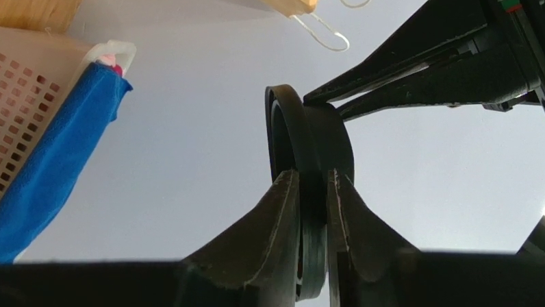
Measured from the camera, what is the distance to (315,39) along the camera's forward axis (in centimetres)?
68.8

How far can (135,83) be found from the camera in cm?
70.4

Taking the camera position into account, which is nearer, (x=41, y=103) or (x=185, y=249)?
(x=41, y=103)

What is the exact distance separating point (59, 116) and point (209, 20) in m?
0.337

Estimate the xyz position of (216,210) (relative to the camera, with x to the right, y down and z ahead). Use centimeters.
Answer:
(-9.4, 9.6, 78.6)

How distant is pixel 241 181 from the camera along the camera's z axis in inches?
30.38

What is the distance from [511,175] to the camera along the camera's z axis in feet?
2.597

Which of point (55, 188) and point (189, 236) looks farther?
point (189, 236)

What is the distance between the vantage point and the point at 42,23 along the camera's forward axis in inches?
22.56

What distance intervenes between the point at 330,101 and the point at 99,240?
70.6cm

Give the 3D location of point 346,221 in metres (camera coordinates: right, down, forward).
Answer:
(0.015, 0.014, 0.090)

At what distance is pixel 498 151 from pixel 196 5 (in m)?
0.582

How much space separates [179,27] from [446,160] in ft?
1.670

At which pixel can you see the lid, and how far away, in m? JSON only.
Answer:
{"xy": [306, 131], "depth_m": 0.151}

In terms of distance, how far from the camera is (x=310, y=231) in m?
0.140

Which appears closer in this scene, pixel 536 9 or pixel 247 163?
pixel 536 9

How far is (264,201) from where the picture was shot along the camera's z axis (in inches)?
4.17

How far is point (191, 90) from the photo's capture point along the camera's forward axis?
2.343 ft
